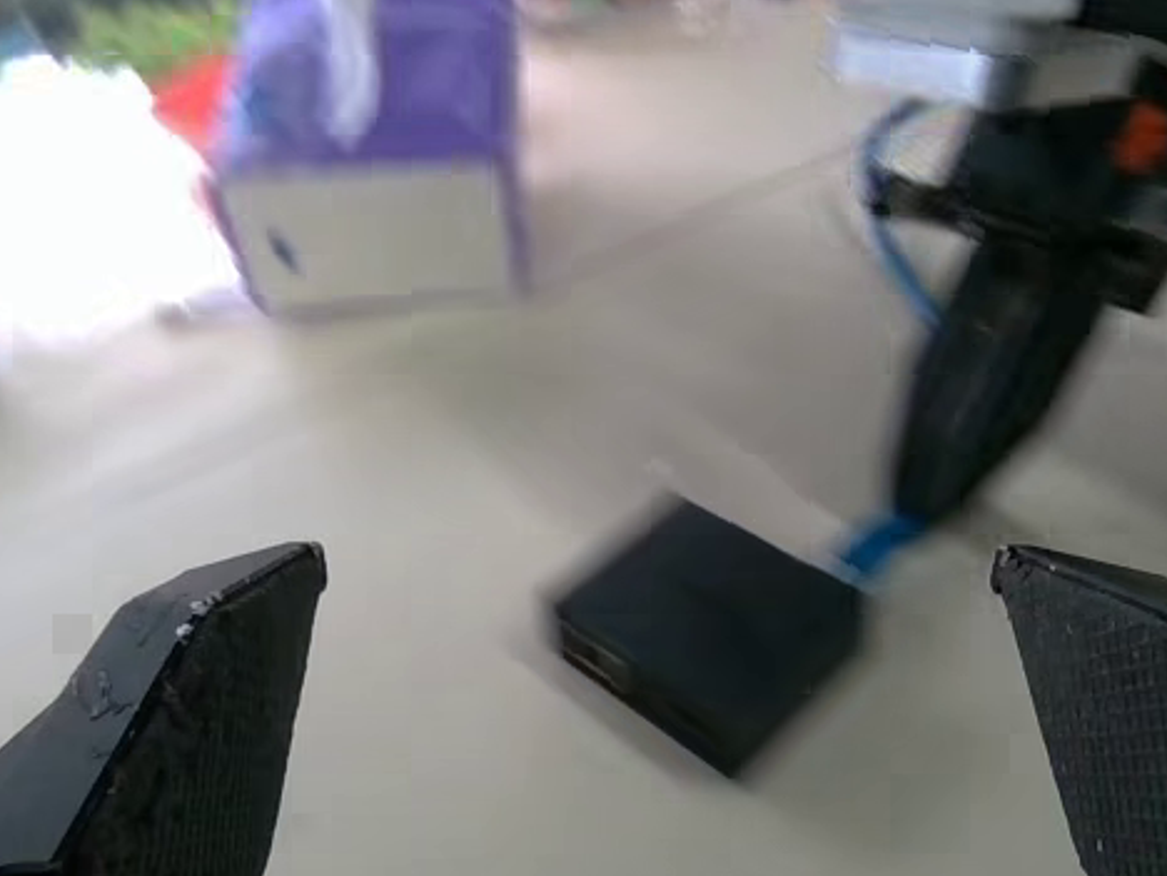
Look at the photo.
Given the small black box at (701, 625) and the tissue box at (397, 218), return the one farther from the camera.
the tissue box
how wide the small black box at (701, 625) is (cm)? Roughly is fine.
5 centimetres
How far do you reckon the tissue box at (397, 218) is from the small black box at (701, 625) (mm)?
163 millimetres
